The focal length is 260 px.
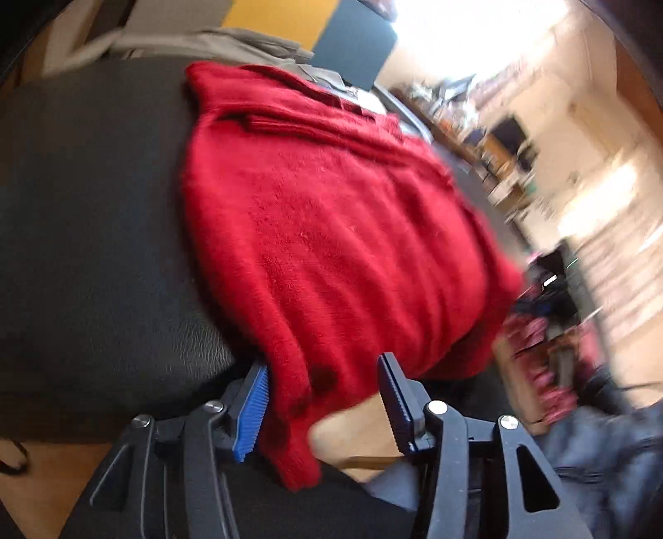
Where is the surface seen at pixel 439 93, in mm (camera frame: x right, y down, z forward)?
(791, -1354, 1259)

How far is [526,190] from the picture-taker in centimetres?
221.8

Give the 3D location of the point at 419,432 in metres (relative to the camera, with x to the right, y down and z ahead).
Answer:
(0.031, 0.048, 0.072)

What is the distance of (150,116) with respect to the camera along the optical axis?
0.168 meters

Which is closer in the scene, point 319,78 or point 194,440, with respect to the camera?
point 194,440

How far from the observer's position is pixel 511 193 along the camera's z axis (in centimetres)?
222.1

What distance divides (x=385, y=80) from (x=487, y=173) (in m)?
1.126

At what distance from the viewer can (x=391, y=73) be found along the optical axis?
1.125 metres

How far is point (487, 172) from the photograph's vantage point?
5.347ft

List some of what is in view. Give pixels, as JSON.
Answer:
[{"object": "grey garment", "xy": [232, 44]}, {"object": "fuzzy red sweater", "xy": [332, 216]}, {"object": "black leather seat", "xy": [91, 232]}]

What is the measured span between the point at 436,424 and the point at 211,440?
73mm

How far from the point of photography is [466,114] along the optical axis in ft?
4.106

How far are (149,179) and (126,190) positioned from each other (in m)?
0.021

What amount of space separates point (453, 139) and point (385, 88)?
53.9cm

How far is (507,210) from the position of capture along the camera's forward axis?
2478mm

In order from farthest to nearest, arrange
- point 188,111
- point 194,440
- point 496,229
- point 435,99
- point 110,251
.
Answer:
point 435,99, point 496,229, point 188,111, point 110,251, point 194,440

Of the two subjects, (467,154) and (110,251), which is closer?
(110,251)

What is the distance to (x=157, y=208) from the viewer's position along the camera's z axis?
141 millimetres
